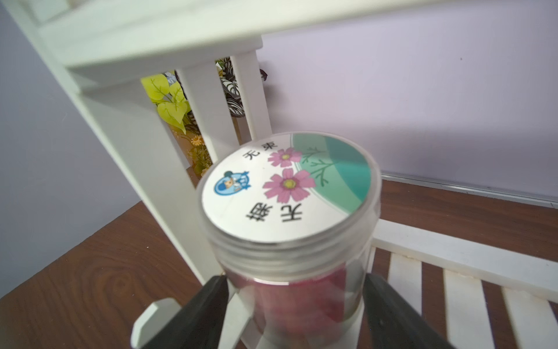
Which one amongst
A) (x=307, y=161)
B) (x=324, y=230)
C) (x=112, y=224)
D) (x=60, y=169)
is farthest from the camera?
(x=112, y=224)

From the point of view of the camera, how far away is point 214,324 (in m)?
0.08

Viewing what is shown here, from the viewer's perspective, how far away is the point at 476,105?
1.061 feet

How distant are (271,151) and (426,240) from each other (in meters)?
0.13

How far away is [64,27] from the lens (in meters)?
0.06

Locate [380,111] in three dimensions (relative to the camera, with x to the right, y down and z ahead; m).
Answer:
(0.188, -0.122, 0.401)

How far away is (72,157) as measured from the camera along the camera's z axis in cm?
40.6

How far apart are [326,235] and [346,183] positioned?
2.4 cm

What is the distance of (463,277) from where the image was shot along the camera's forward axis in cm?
13.1

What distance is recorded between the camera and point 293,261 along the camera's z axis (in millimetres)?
69

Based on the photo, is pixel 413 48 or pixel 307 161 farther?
pixel 413 48

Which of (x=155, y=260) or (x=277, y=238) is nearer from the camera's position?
(x=277, y=238)

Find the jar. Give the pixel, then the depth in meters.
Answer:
(286, 196), 0.082 meters

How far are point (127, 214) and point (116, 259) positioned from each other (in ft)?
0.48

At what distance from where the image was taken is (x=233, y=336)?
0.12 meters

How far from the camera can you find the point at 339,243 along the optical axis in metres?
0.07

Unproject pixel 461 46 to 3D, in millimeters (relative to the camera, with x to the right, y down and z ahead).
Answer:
(262, -183, 296)

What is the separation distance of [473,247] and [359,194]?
0.406ft
